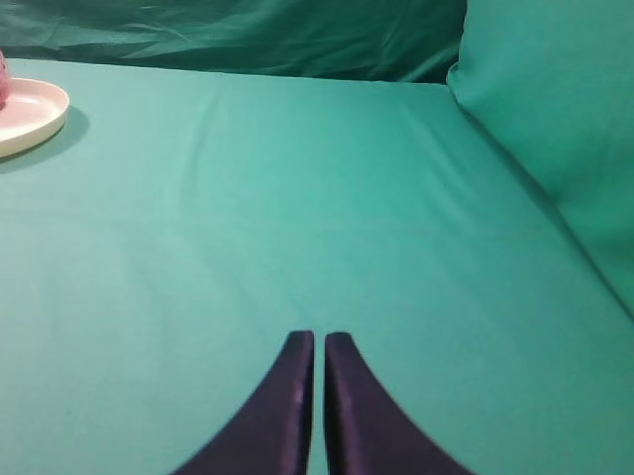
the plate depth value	21.1 inches
